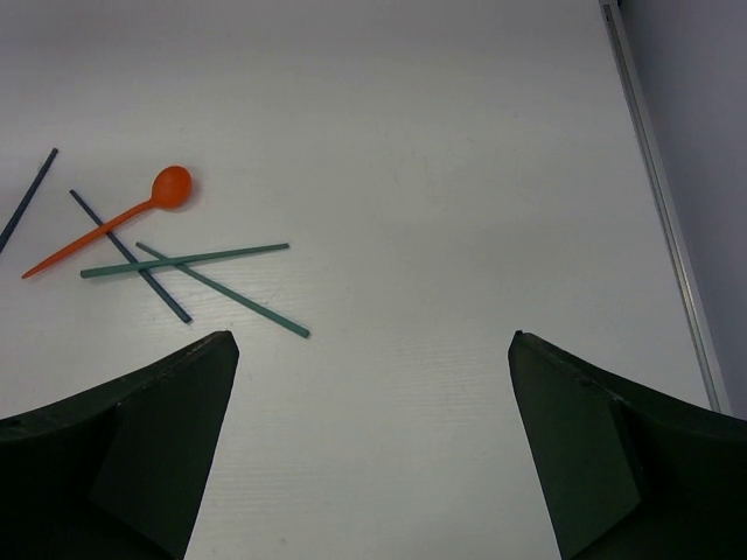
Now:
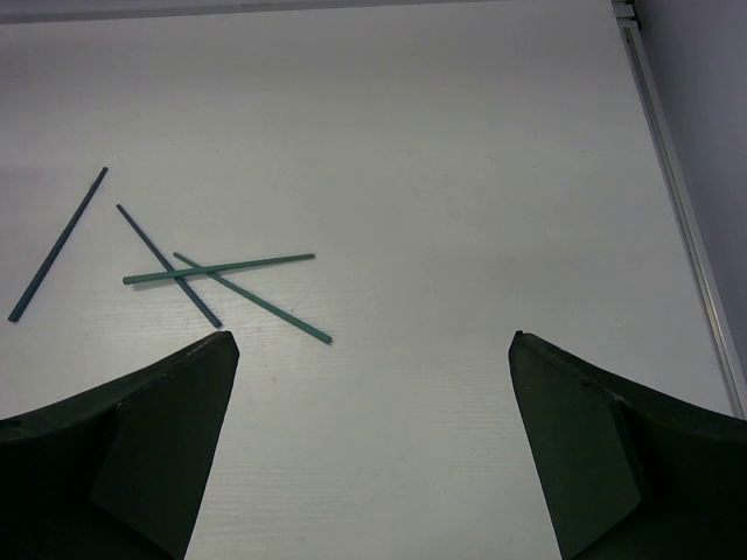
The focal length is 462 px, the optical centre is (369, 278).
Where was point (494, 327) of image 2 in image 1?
[476, 316]
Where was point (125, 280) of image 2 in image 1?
[83, 273]
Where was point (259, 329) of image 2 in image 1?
[232, 324]
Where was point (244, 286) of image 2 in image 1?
[215, 278]
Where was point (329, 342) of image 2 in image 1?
[307, 336]
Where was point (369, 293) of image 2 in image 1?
[347, 283]
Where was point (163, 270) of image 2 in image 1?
[126, 262]
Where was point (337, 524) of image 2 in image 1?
[320, 523]
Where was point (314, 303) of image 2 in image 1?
[290, 295]
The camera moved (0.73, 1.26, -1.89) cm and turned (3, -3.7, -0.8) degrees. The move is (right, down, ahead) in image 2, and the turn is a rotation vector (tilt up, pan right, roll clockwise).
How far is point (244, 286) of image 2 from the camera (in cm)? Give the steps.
In image 1: (215, 278)
Lens distortion: small
Corrected for the turn = (215, 278) rotated by (-3, 3.7, 0.8) degrees = (247, 300)
Disparity in y = 300 - 286 = 14 px
Pixels from centre = 300 - 278 = 22 px
Depth = (focal length · move down - pixels from centre · move ahead) / disparity = (462 · 1.26 - 22 · (-1.89)) / 14 = (582.12 - (-41.58)) / 14 = 623.7 / 14 = 44.6 cm
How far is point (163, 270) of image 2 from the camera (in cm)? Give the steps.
In image 1: (126, 262)
Lens distortion: small
Corrected for the turn = (126, 262) rotated by (-3, 3.7, 0.8) degrees = (163, 283)
Disparity in y = 283 - 270 = 13 px
Pixels from centre = 283 - 278 = 5 px
Depth = (focal length · move down - pixels from centre · move ahead) / disparity = (462 · 1.26 - 5 · (-1.89)) / 13 = (582.12 - (-9.45)) / 13 = 591.57 / 13 = 45.5 cm
